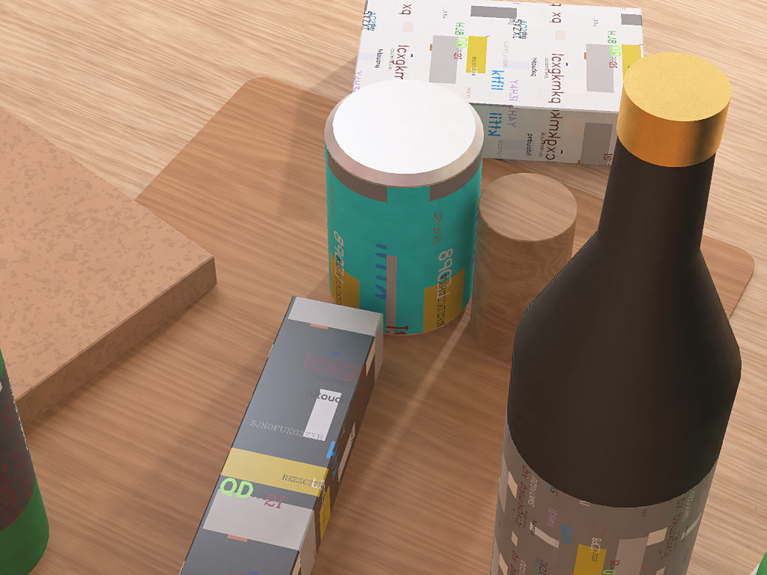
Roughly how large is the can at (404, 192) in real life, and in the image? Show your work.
Physical span: about 12.6 cm
Edge pixels: (404, 79), (404, 335)
Span in pixels = 335 - 79 = 256 px
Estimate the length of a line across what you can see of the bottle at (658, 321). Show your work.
Physical span: about 6.7 cm
Edge pixels: (527, 307), (732, 329)
Span in pixels = sqrt((732 - 527)^2 + (329 - 307)^2) = 206 px
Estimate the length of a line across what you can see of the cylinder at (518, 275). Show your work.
Physical span: about 9.6 cm
Edge pixels: (507, 362), (532, 173)
Span in pixels = sqrt((532 - 507)^2 + (362 - 173)^2) = 191 px
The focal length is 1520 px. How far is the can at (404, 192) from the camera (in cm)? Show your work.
Depth = focal length * physical span / span in pixels = 1520 * 12.6 / 256 = 74.8 cm
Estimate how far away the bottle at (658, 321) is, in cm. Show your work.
Depth = focal length * physical span / span in pixels = 1520 * 6.7 / 206 = 49.4 cm
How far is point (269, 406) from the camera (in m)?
0.683
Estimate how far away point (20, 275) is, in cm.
75.7
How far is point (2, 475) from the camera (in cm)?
61.4
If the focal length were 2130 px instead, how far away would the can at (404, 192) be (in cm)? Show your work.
Depth = focal length * physical span / span in pixels = 2130 * 12.6 / 256 = 104.8 cm
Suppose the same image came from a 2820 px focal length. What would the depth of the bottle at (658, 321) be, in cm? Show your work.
Depth = focal length * physical span / span in pixels = 2820 * 6.7 / 206 = 91.7 cm
